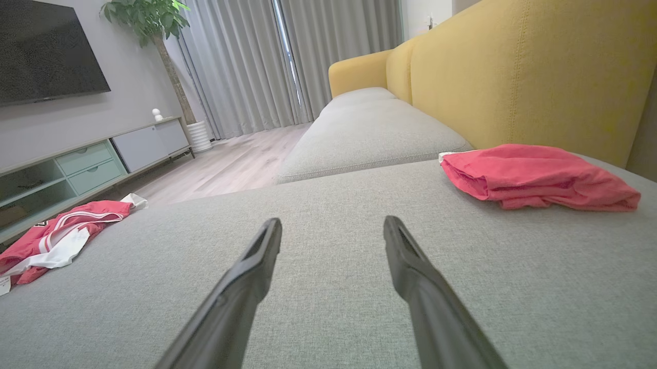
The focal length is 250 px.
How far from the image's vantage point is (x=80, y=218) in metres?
0.49

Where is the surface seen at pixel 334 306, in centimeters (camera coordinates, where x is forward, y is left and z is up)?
(21.8, -0.5, -8.8)

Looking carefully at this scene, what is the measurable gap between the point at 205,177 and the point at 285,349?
7.280ft

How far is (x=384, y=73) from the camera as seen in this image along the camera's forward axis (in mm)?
2549

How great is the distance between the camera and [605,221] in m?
0.24

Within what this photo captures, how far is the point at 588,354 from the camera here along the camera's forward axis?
14.8cm

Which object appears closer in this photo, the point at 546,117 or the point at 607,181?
the point at 607,181

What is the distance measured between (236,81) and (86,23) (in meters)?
1.67

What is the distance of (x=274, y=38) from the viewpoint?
3.29 m

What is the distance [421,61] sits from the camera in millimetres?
1216

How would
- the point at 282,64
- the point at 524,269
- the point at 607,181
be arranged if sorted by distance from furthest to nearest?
the point at 282,64 → the point at 607,181 → the point at 524,269

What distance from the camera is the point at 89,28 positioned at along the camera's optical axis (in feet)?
7.29

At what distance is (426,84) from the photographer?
1.15 meters

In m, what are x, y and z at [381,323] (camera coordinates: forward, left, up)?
(0.198, -0.041, -0.093)

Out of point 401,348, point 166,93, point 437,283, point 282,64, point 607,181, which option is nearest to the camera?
point 437,283

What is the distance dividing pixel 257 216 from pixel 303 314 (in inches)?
7.92

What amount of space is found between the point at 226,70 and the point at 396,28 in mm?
2349

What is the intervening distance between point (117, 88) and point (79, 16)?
65.0cm

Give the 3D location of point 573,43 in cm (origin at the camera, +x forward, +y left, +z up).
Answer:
(45.5, -46.9, 30.9)

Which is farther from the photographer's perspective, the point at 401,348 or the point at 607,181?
the point at 607,181

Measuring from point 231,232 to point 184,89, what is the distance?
11.849 ft

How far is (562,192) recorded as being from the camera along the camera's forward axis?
10.07 inches

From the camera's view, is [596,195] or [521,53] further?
[521,53]
